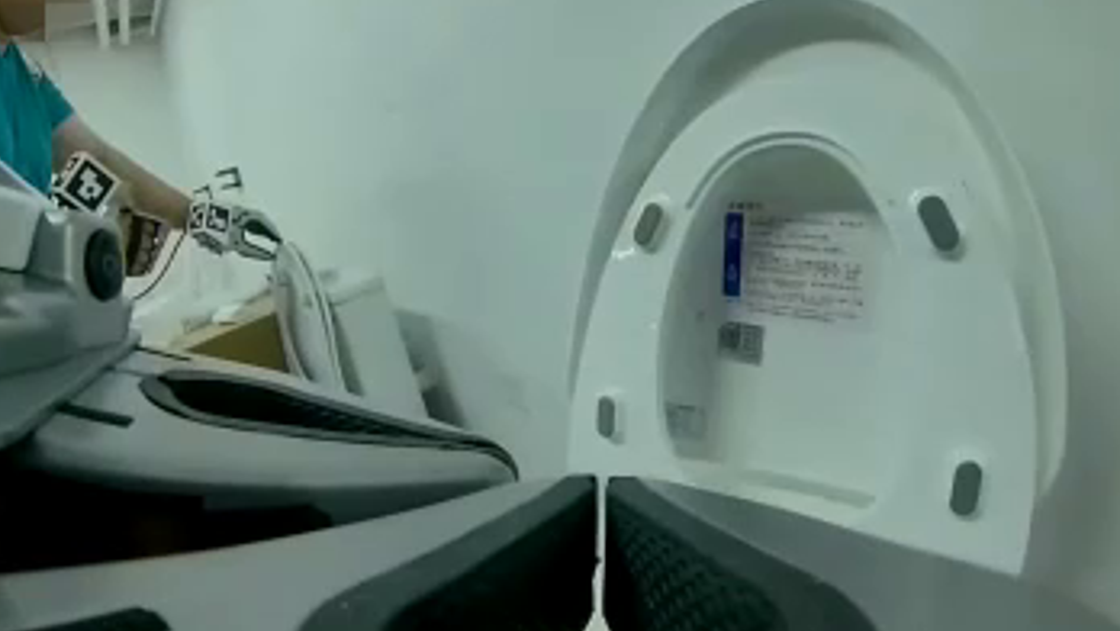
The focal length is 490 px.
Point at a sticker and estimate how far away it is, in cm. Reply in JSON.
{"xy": [806, 265], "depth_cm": 41.6}
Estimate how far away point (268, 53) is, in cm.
134.2
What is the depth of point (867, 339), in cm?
38.7
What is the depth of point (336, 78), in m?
1.064
